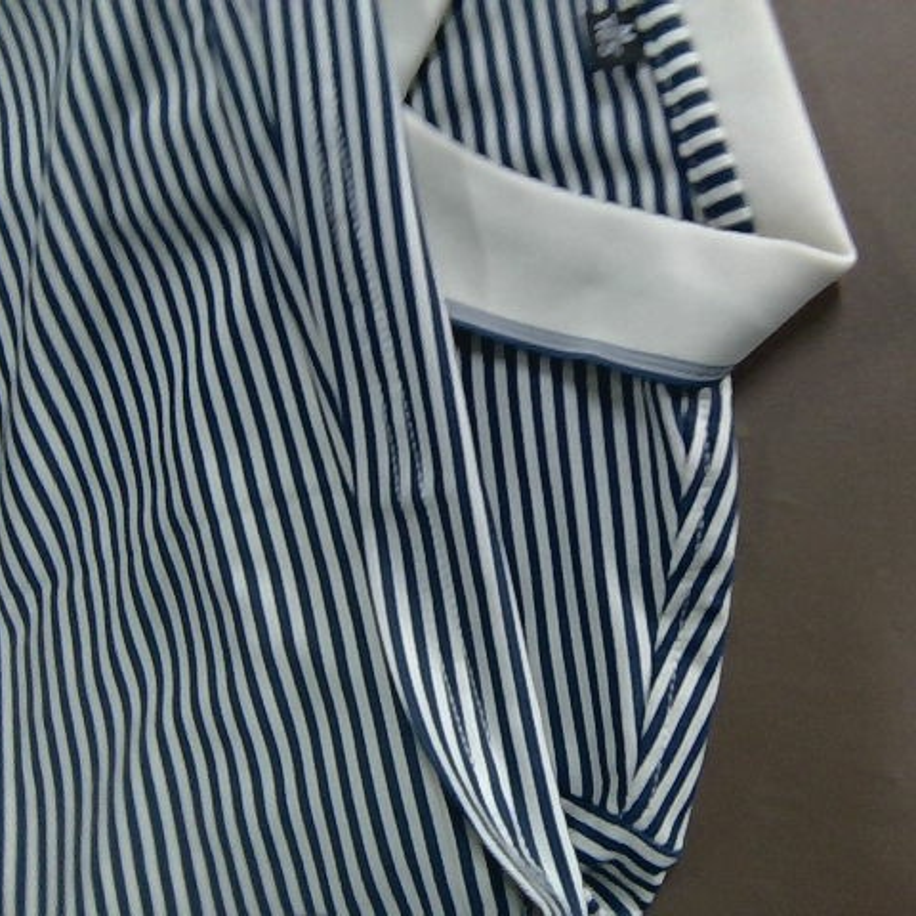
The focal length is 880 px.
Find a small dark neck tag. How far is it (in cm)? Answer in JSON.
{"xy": [617, 46], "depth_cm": 22.3}
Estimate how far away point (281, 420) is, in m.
0.23
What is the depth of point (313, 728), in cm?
23.1
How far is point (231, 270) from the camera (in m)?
0.24
